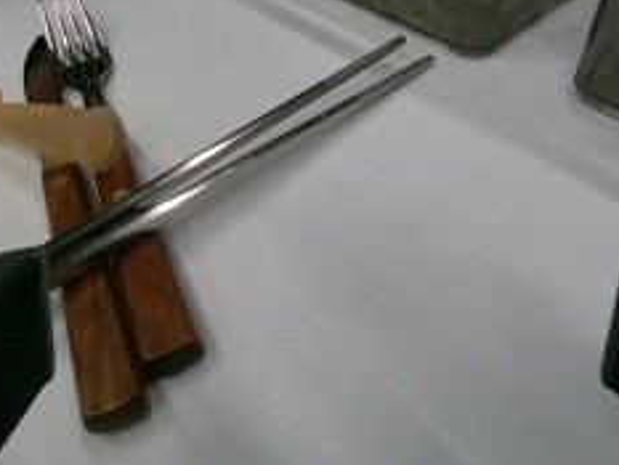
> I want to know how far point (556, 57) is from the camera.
approximately 21.9 centimeters
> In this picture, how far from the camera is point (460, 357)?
approximately 14.4 centimeters
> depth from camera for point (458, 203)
approximately 17.6 centimeters
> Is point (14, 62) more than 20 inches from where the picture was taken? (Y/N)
N
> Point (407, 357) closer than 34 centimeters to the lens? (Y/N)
Y
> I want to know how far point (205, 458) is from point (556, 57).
approximately 18.5 centimeters
